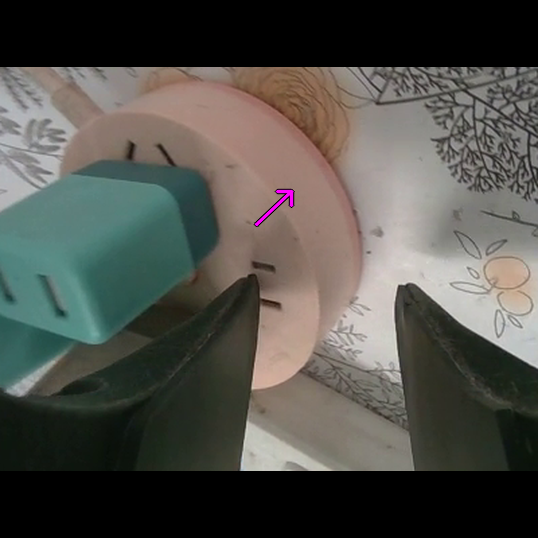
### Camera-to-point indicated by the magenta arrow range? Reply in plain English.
It's 5.5 inches away.

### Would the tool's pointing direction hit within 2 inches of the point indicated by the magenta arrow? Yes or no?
yes

